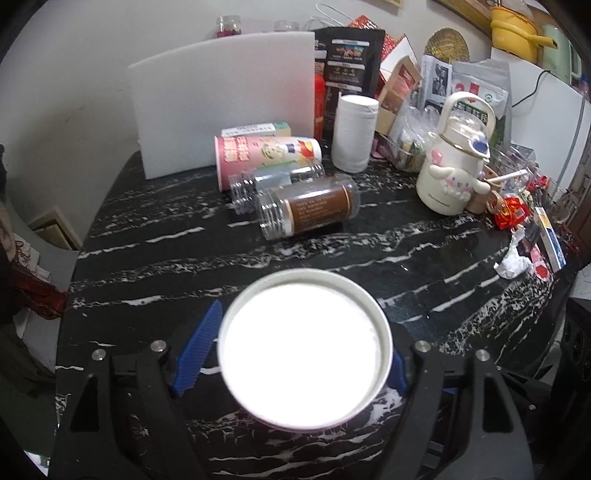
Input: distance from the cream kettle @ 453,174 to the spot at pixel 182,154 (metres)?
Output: They're about 0.465 metres apart.
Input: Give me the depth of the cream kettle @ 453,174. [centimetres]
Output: Somewhere near 24.8 centimetres.
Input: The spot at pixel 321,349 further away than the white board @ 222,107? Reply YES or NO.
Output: NO
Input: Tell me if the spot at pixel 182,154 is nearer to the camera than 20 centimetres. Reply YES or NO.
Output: NO
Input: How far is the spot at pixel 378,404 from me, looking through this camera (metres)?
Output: About 0.150 metres from the camera.
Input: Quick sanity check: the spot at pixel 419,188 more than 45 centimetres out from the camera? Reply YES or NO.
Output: NO
